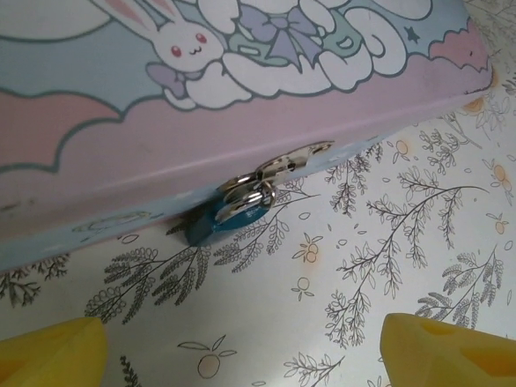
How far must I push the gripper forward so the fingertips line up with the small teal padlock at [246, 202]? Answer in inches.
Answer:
0.9 inches
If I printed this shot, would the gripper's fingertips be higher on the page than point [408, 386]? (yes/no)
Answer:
Yes
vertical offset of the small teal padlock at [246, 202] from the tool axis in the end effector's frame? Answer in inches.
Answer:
Up by 1.1 inches
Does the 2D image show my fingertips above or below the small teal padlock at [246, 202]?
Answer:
Below
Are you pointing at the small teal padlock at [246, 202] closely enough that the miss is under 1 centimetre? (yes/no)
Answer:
No
